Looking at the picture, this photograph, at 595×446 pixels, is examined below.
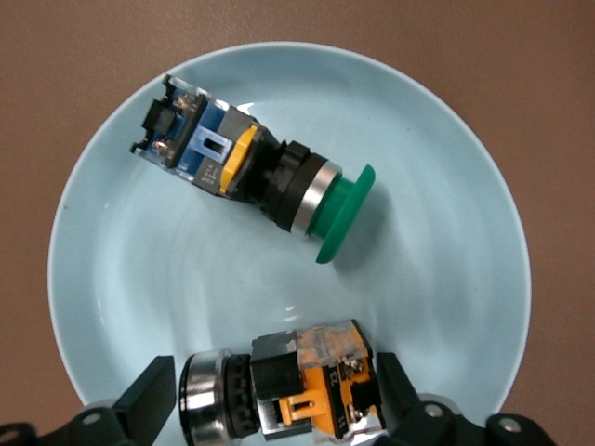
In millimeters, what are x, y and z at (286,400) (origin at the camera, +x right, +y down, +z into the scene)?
(-4, 57, 117)

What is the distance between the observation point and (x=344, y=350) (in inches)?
4.81

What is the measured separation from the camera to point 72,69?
16.1 centimetres

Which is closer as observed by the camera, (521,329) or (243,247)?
(521,329)

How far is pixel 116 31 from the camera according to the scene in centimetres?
15.7

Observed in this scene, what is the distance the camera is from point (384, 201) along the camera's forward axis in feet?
0.47

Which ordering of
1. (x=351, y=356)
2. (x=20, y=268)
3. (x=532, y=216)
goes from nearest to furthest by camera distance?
(x=351, y=356), (x=532, y=216), (x=20, y=268)

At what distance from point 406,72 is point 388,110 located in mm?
21

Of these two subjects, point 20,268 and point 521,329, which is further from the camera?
point 20,268

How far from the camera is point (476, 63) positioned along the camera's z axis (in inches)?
5.50

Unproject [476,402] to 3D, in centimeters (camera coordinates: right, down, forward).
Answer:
(6.6, 6.6, 13.4)

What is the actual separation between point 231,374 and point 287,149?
79 millimetres

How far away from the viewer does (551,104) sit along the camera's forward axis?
0.14 meters

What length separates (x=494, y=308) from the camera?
0.439 feet

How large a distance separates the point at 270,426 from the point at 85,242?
107mm

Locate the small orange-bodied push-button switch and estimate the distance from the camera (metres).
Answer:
[288, 390], 0.117 metres

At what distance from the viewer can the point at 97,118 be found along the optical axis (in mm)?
161

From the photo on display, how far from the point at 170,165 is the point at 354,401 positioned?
98mm
